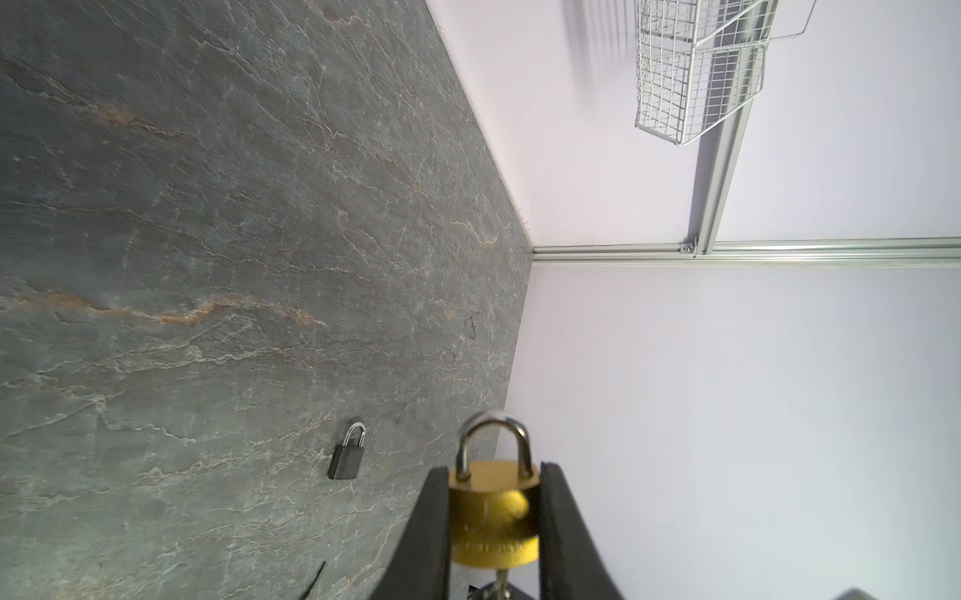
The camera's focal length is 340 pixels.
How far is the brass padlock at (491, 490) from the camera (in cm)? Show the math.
True size: about 2.2 cm
Edge pixels: (449, 490), (539, 490)
Size in the image = 539 - 449 = 90 px
Distance = focal length * true size / size in the image = 340 * 2.2 / 90 = 8.3 cm
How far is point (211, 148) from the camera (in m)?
0.23
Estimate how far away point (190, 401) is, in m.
0.23
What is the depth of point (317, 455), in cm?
31.6
